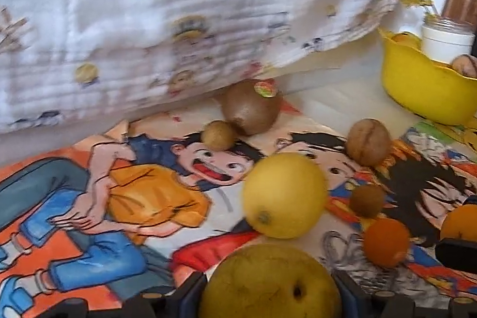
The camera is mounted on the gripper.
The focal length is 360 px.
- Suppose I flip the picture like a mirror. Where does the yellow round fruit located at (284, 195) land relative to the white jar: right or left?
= right
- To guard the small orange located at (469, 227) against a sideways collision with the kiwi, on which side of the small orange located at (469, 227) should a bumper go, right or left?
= left
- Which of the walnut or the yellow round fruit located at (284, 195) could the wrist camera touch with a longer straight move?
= the walnut
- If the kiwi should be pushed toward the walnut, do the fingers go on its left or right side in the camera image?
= left
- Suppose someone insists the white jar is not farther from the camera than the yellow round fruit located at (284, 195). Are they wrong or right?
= wrong
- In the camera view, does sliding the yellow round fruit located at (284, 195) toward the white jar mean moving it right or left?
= right
